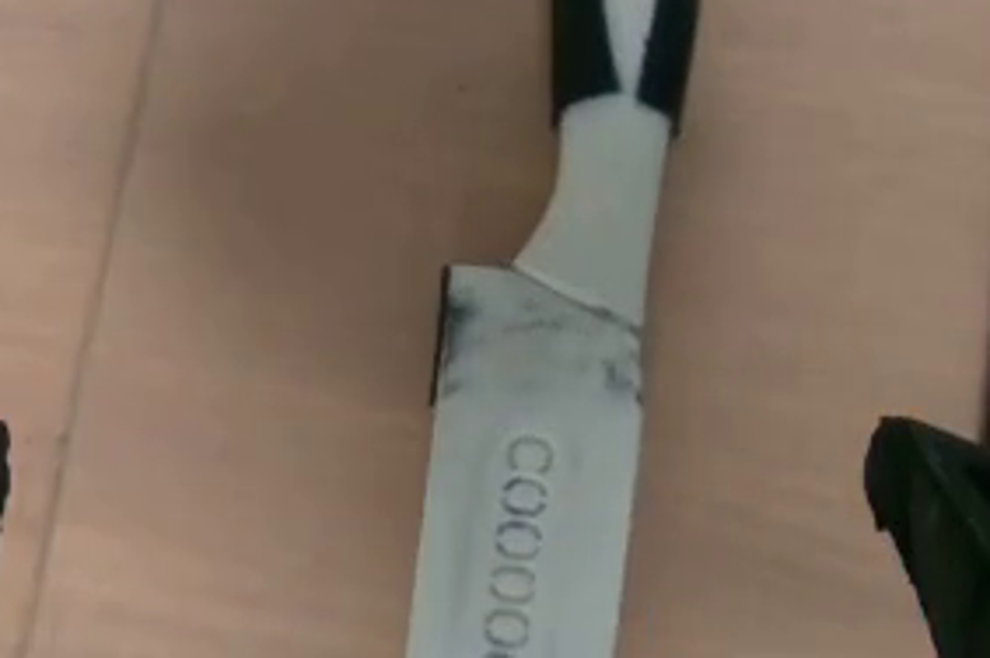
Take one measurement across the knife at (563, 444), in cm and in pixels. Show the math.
True size ~ 4.2 cm
Endpoints: (436, 428), (634, 454)
Size in the image = sqrt((634 - 436)**2 + (454 - 428)**2) = 200 px
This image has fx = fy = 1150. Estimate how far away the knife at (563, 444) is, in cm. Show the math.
Distance from the camera = focal length * true size / size in the image = 1150 * 4.2 / 200 = 24.1 cm
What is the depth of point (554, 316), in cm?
24.7
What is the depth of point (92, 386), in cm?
26.3
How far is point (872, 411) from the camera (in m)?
0.256
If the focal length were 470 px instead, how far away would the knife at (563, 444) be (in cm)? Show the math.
Distance from the camera = focal length * true size / size in the image = 470 * 4.2 / 200 = 9.9 cm
